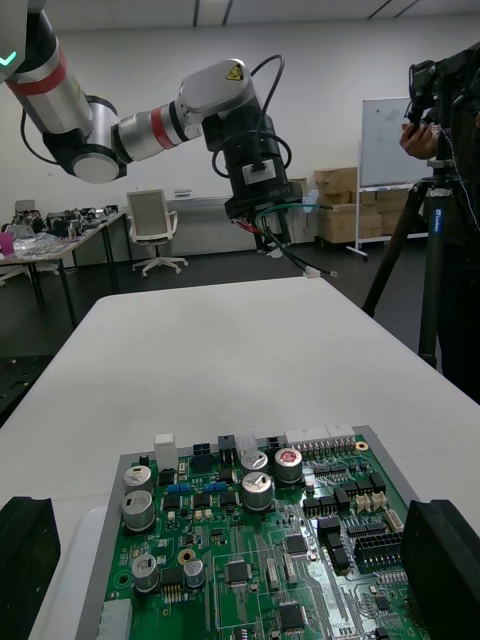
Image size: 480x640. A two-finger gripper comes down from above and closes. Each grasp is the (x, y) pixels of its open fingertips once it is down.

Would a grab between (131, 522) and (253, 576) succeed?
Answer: No

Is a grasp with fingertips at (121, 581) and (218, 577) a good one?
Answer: Yes

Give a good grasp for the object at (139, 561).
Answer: [[163, 637], [172, 530]]

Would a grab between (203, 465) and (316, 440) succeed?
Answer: No

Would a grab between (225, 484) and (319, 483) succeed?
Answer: Yes

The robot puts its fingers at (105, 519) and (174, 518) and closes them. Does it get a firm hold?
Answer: Yes

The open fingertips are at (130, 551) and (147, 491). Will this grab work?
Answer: No

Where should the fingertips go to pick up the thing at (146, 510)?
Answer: [[89, 540], [187, 497]]

